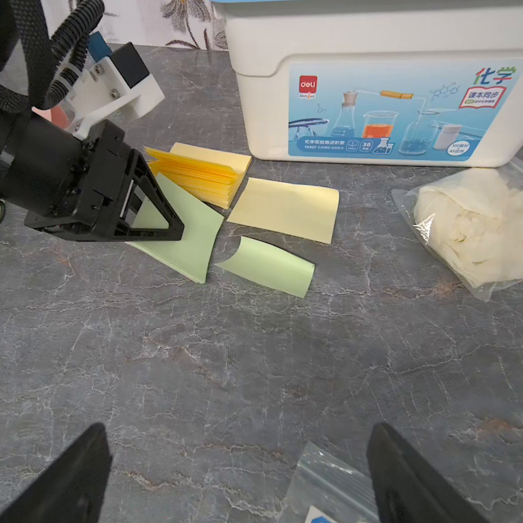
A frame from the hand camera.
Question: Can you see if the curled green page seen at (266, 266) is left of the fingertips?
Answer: no

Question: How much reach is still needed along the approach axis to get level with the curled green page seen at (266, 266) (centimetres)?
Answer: 20.6

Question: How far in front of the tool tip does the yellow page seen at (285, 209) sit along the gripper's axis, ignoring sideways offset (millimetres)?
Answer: 263

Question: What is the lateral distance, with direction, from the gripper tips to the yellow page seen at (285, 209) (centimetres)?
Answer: 4.9 right

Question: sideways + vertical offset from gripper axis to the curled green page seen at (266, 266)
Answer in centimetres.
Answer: 2.6 right and 5.4 down

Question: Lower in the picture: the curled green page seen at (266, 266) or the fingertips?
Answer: the fingertips

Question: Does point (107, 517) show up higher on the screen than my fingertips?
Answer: no

